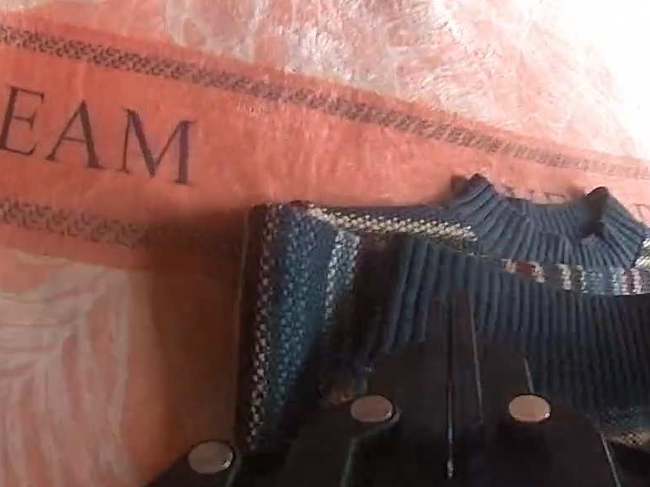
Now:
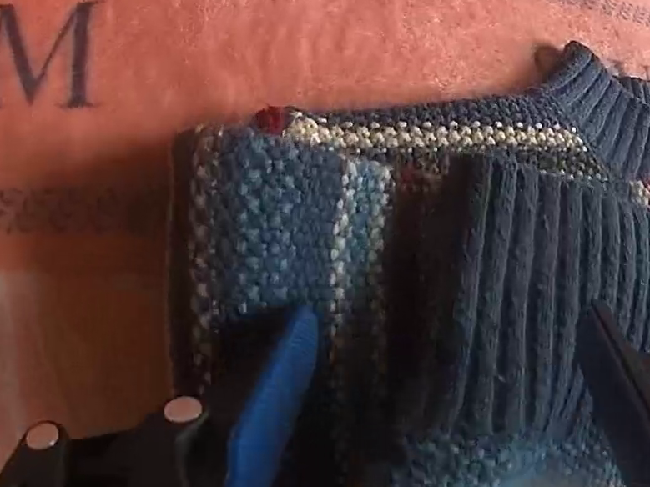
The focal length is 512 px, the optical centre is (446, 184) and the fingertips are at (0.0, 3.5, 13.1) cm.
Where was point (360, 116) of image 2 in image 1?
[344, 210]
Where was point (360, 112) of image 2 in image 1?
[344, 208]
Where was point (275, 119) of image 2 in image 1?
[301, 206]
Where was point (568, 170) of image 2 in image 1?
[463, 251]
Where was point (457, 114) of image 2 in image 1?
[398, 214]
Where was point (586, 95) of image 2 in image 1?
[480, 208]
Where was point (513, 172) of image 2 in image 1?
[425, 244]
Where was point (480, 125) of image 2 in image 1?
[410, 220]
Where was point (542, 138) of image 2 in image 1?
[448, 231]
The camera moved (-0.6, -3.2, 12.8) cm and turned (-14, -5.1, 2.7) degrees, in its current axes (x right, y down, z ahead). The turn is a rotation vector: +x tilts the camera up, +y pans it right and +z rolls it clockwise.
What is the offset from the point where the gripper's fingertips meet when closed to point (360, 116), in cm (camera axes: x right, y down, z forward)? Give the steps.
In image 1: (344, 210)
Lens distortion: small
Corrected for the turn = (344, 210) rotated by (14, 5.1, -2.7) degrees = (388, 88)
Parallax in x = 388 - 360 = 28 px
Pixels from centre = 388 - 446 = -58 px
Depth = (focal length × move right - pixels from centre × move ahead) / parallax = (512 × (-0.6) - (-58) × 12.8) / 28 = (-307.2 - (-742.4)) / 28 = 435.2 / 28 = 15.5 cm
Right of the camera = (x - centre x) × depth / focal length = (360 - 446) × 15.5 / 512 = -2.6 cm
Down from the camera = (y - centre y) × depth / focal length = (116 - 184) × 15.5 / 512 = -2.1 cm
Offset = (right, down, depth) - fingertips = (-2.6, -2.1, 15.5) - (0.0, 3.5, 13.1) = (-2.6, -5.6, 2.4) cm
Between the fingers? no
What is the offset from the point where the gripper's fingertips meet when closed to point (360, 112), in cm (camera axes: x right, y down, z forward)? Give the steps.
In image 1: (344, 208)
Lens distortion: small
Corrected for the turn = (344, 208) rotated by (14, 5.1, -2.7) degrees = (388, 86)
Parallax in x = 388 - 360 = 28 px
Pixels from centre = 388 - 446 = -58 px
Depth = (focal length × move right - pixels from centre × move ahead) / parallax = (512 × (-0.6) - (-58) × 12.8) / 28 = (-307.2 - (-742.4)) / 28 = 435.2 / 28 = 15.5 cm
Right of the camera = (x - centre x) × depth / focal length = (360 - 446) × 15.5 / 512 = -2.6 cm
Down from the camera = (y - centre y) × depth / focal length = (112 - 184) × 15.5 / 512 = -2.2 cm
Offset = (right, down, depth) - fingertips = (-2.6, -2.2, 15.5) - (0.0, 3.5, 13.1) = (-2.6, -5.7, 2.4) cm
Between the fingers? no
